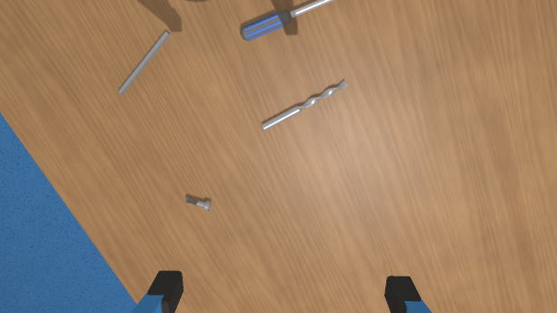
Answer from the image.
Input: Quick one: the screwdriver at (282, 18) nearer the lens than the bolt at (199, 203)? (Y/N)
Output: Y
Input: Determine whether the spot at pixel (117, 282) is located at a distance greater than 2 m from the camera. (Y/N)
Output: N
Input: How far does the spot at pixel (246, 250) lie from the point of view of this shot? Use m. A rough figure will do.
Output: Approximately 0.39 m.
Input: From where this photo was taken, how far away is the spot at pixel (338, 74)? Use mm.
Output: It's roughly 320 mm from the lens.
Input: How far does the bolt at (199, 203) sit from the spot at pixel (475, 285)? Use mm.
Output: Looks like 325 mm.
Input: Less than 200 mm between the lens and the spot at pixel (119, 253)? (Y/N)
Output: N
